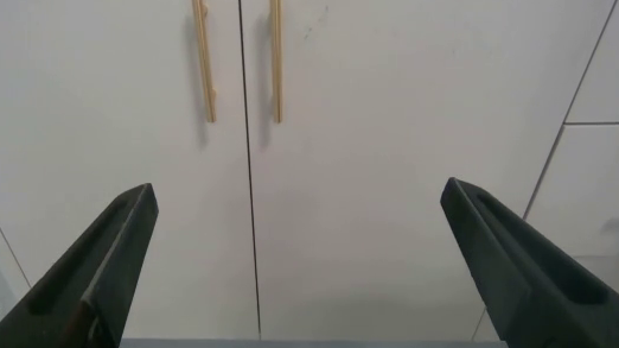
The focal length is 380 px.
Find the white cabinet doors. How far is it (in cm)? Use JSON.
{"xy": [369, 171], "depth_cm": 52.6}
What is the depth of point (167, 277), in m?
0.642
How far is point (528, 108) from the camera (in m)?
0.468
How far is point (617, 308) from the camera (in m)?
0.076
